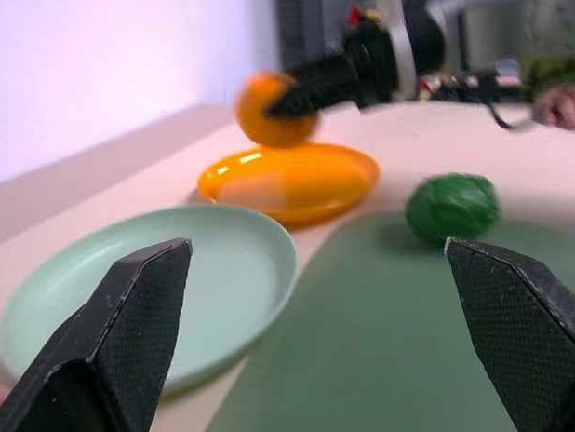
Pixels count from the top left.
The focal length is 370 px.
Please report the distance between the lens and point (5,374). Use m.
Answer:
0.206 m
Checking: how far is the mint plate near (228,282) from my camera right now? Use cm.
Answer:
26.6 cm
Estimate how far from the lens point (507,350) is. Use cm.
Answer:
7.4 cm
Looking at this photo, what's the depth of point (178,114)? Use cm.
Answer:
82.1 cm
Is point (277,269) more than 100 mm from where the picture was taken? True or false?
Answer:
True
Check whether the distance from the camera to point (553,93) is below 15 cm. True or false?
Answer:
False
